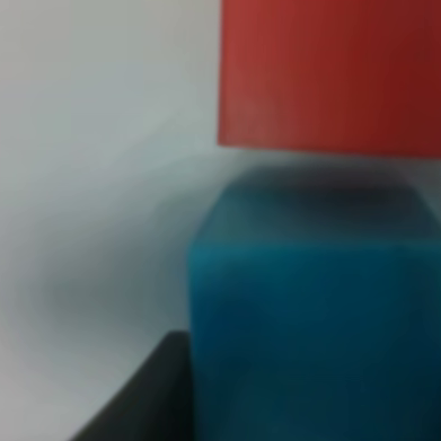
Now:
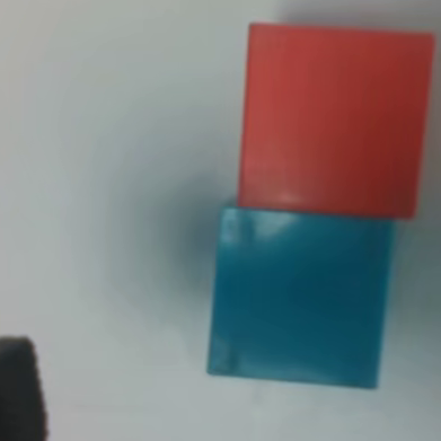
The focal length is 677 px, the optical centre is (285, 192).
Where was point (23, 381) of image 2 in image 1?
on the gripper
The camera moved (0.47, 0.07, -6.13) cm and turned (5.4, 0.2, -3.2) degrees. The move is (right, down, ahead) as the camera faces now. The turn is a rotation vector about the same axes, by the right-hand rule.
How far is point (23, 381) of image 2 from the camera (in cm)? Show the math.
In image 1: it moves with the camera, so can't triangulate
Estimated depth ~ 11.3 cm
